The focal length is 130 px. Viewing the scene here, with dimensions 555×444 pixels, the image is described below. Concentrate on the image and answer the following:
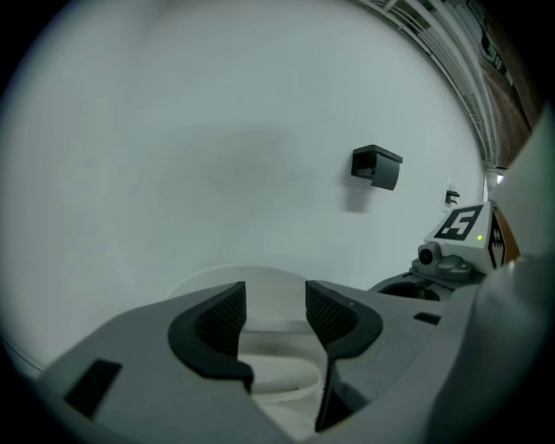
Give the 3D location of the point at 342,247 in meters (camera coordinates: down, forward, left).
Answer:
(0.115, 0.521, -0.277)

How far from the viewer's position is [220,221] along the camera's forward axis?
429mm

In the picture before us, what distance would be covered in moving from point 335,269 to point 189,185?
2.199 ft

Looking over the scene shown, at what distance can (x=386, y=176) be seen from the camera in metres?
0.366

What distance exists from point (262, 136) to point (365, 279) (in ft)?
2.703

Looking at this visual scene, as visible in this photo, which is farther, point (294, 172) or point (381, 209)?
point (381, 209)

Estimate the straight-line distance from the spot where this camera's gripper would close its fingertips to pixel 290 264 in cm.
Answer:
41.3

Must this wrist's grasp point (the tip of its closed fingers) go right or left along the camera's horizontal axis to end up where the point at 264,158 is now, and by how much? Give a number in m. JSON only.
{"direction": "left", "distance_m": 0.054}

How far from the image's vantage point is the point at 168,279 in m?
0.454

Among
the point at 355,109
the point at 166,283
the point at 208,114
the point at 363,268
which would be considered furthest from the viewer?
the point at 363,268

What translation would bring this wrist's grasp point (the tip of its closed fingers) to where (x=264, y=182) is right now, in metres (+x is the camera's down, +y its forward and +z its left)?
(-0.179, 0.308, 0.055)

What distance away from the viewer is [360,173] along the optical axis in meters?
0.418

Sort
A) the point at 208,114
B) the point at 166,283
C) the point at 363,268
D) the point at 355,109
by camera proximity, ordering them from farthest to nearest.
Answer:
the point at 363,268, the point at 166,283, the point at 355,109, the point at 208,114

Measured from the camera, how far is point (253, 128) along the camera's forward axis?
37.1cm

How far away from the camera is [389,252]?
0.588 meters

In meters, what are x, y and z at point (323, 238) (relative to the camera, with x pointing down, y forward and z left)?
(0.068, 0.496, -0.176)

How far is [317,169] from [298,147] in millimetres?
99

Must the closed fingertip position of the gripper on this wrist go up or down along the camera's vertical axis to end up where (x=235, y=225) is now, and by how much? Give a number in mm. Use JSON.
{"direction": "up", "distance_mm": 39}

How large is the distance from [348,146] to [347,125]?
0.293ft

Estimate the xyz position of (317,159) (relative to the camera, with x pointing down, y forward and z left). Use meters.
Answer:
(-0.213, 0.422, -0.138)

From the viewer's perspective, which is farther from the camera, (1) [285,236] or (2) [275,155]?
(1) [285,236]

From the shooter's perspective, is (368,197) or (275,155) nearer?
(275,155)

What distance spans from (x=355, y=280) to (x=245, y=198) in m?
0.660

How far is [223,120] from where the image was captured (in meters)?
0.350

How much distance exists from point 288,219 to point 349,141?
0.381 metres

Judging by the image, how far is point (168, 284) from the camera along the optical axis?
459 mm

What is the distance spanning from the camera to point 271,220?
0.452 metres
